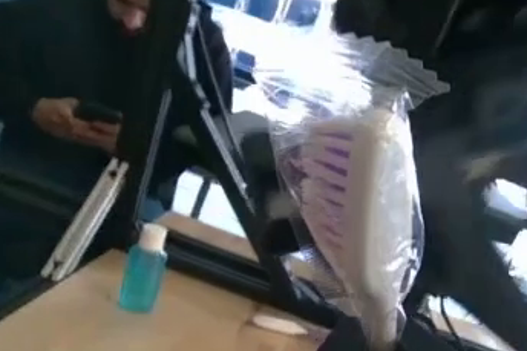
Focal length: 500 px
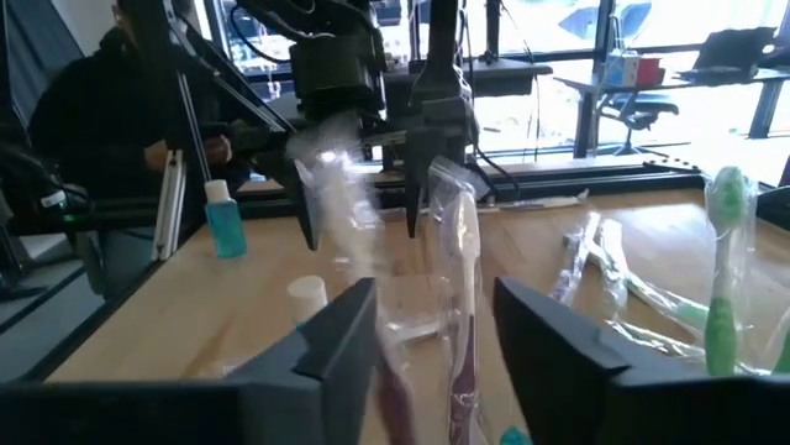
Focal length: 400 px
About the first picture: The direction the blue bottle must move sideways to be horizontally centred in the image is right.
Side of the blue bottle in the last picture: left.
